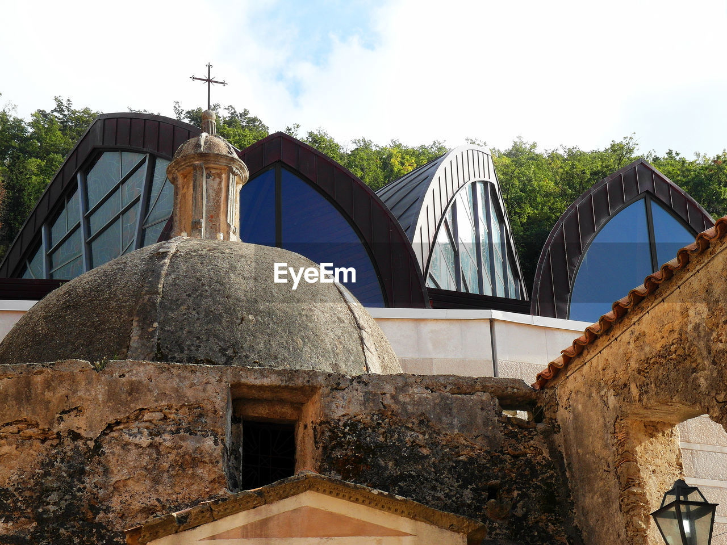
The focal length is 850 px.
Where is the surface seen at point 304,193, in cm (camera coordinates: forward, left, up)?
(1614, 113, 151)

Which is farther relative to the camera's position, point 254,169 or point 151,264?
point 254,169

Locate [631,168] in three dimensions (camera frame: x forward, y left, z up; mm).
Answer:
(18656, -5917, 2298)

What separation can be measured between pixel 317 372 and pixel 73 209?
600 inches

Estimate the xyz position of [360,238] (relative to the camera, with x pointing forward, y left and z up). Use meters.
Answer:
(16.14, 0.06, 0.64)

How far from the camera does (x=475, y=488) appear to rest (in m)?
6.73

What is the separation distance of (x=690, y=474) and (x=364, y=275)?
733 centimetres

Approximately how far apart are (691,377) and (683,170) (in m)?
23.7

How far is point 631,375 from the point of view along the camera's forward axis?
613 cm

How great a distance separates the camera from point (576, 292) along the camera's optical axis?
17125mm

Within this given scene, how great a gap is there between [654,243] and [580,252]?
1.67 m

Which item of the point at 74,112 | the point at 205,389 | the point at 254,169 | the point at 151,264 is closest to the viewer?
the point at 205,389

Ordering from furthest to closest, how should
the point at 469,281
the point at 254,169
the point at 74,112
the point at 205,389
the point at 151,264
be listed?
1. the point at 74,112
2. the point at 469,281
3. the point at 254,169
4. the point at 151,264
5. the point at 205,389

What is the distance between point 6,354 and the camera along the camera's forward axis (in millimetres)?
7426

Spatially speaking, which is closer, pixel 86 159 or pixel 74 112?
pixel 86 159

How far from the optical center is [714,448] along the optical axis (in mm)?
10078

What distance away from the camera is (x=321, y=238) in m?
15.9

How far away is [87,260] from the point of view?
18562mm

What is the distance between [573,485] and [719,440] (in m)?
4.14

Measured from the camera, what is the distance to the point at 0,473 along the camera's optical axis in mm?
5988

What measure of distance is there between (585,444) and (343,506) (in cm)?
218

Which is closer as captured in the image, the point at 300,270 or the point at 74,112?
the point at 300,270

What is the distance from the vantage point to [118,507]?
600 centimetres
